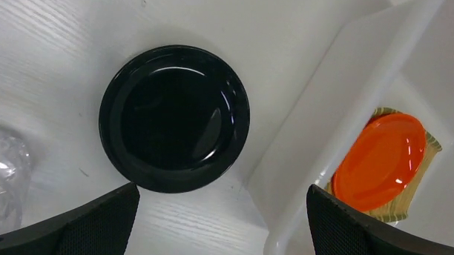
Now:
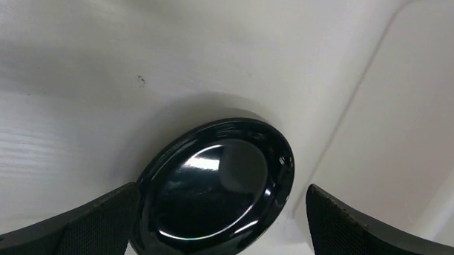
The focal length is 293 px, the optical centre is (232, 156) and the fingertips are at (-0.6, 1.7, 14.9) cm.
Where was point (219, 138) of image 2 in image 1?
[182, 62]
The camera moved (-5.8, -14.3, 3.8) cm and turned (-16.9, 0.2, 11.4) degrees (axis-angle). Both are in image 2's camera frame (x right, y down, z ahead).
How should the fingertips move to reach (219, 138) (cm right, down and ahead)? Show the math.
Match in image 1: (182, 62)
Lens distortion: small
Corrected for the turn = (182, 62) rotated by (16.9, -0.2, -11.4) degrees = (144, -32)
Disparity in y = -32 - 138 = -170 px
Pixels from centre = -32 - 156 = -188 px
Depth = (focal length * move down - pixels from centre * move ahead) / disparity = (293 * (-14.3) - (-188) * 3.8) / (-170) = (-4189.9 - (-714.4)) / (-170) = -3475.5 / (-170) = 20.4 cm
Right of the camera = (x - centre x) * depth / focal length = (219 - 232) * 20.4 / 293 = -0.9 cm
Down from the camera = (y - centre y) * depth / focal length = (138 - 156) * 20.4 / 293 = -1.3 cm
From the fingertips = (right, down, depth) - fingertips = (-0.9, -1.3, 20.4) - (-0.6, 1.7, 14.9) = (-0.3, -3.0, 5.5) cm
Between the fingers? no
